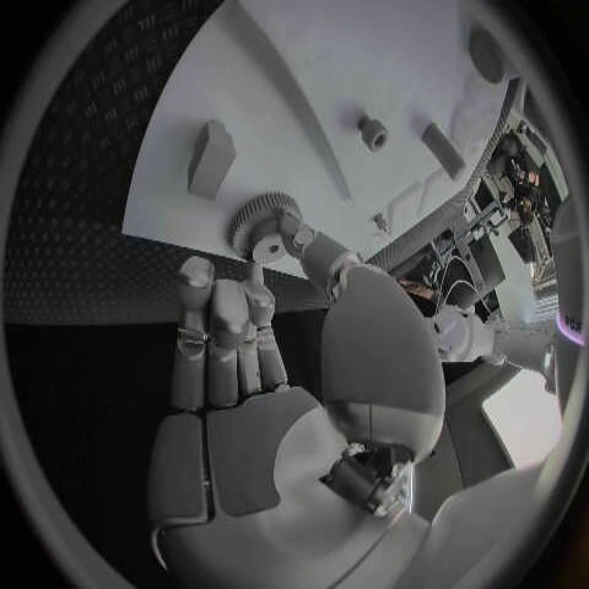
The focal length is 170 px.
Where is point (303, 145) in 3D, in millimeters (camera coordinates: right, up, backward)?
(8, 74, -87)

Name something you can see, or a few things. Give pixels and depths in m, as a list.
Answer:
- small toothed gear [255,226]: 0.120 m
- short peg [372,130]: 0.065 m
- block [210,158]: 0.050 m

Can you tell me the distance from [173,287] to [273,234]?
0.12 metres

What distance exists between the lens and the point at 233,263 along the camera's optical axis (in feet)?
0.54

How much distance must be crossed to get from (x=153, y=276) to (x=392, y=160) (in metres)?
0.23

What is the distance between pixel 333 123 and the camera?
0.223ft

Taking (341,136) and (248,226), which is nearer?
(341,136)

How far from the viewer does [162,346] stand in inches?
8.00

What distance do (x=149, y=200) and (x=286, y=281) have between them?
21.7 cm

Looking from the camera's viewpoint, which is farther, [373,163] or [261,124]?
[373,163]

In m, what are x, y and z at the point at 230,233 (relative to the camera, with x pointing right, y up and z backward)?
(-0.049, 0.039, -0.127)

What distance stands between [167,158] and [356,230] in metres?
0.21

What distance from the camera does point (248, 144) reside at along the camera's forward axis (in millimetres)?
75

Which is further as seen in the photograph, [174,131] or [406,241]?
[406,241]

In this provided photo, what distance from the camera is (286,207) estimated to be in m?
0.12

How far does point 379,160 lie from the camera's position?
10.4 centimetres

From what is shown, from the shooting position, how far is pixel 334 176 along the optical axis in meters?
0.12

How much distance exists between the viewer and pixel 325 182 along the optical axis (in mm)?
119
